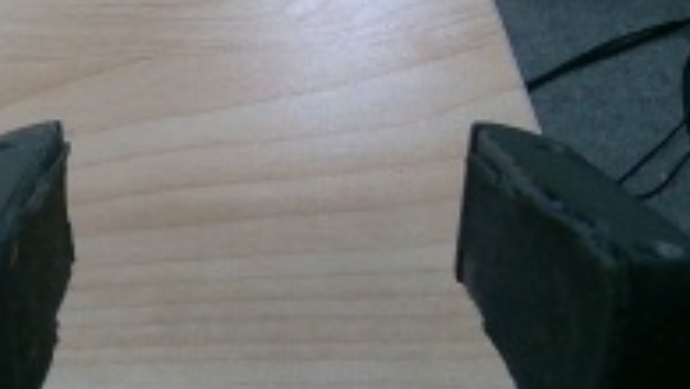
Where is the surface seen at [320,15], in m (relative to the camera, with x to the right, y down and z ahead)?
(-0.007, -0.046, 0.197)

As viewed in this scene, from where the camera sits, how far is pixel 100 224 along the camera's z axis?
15.1cm

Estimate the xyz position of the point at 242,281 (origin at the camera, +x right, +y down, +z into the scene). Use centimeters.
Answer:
(-1.9, 1.6, 14.4)

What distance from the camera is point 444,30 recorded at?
19.4 cm

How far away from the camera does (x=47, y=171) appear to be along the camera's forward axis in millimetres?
85

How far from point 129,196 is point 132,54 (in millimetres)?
47

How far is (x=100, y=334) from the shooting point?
0.135 meters

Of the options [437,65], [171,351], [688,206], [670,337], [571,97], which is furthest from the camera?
[571,97]

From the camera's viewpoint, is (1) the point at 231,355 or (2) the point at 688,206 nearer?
(1) the point at 231,355

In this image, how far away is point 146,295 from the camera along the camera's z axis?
0.464ft

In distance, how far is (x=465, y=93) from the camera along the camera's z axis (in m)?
0.180

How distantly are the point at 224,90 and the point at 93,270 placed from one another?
0.056 meters

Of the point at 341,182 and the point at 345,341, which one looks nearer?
the point at 345,341

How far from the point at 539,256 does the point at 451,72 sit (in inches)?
4.14

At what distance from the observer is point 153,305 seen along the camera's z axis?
140 millimetres

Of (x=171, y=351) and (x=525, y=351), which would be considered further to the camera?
(x=171, y=351)

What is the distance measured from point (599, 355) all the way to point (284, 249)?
0.265ft

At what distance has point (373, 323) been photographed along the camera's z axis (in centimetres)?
14.0

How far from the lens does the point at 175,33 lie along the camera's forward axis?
0.630 feet

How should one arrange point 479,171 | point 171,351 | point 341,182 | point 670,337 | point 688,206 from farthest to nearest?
1. point 688,206
2. point 341,182
3. point 171,351
4. point 479,171
5. point 670,337

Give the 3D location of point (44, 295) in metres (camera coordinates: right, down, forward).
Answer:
(-0.034, 0.011, 0.083)

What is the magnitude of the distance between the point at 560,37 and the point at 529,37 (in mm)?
49

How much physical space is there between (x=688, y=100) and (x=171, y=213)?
1.173m
